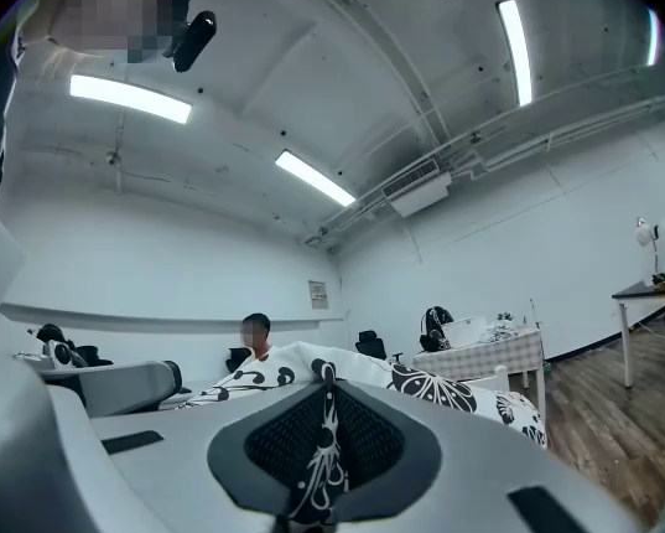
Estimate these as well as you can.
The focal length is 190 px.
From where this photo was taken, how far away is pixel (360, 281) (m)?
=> Depth: 3.847 m.
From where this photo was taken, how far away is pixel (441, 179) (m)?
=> Depth: 2.416 m.
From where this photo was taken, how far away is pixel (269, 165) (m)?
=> Depth: 2.377 m.
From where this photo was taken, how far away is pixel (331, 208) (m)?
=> Depth: 3.459 m.
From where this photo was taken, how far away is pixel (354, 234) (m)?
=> Depth: 4.126 m.
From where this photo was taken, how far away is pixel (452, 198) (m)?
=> Depth: 2.845 m.
